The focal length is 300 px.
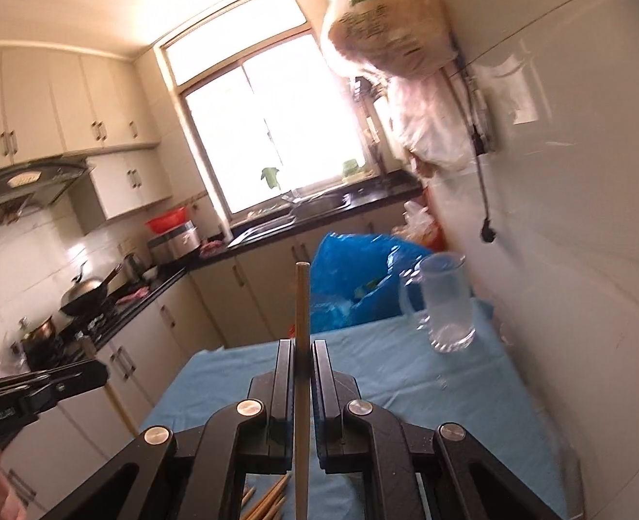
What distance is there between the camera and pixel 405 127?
60.8 cm

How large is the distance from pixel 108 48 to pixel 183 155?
1.15m

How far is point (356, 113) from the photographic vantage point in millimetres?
1785

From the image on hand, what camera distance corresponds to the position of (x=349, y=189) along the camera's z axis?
6.397 feet

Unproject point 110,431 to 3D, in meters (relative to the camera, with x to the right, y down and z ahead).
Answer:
(-0.849, 0.704, 0.848)

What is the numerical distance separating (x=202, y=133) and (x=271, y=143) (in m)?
0.58

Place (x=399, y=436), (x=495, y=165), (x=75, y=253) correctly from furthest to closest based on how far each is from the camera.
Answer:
(x=75, y=253), (x=495, y=165), (x=399, y=436)

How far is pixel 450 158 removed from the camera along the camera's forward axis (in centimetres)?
57.5

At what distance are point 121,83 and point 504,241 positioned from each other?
2.48 meters

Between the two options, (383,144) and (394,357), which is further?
(383,144)

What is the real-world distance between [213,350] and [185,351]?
266 millimetres

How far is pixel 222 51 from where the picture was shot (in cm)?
179.0

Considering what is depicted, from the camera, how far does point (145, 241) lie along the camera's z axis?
2040 millimetres

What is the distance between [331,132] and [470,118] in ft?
5.12

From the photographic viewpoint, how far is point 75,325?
105.8cm

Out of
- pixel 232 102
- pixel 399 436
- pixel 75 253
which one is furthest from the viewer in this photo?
pixel 232 102

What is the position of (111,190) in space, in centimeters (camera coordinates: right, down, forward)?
(-128.3, -45.4, 149.3)

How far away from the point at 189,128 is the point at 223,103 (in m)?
0.33

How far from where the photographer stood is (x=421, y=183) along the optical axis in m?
1.41

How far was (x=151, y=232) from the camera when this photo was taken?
206.8cm

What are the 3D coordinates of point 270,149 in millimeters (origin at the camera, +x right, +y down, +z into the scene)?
(-343, -804, 2037)

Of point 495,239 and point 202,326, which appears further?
point 202,326

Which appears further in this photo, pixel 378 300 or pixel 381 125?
pixel 381 125
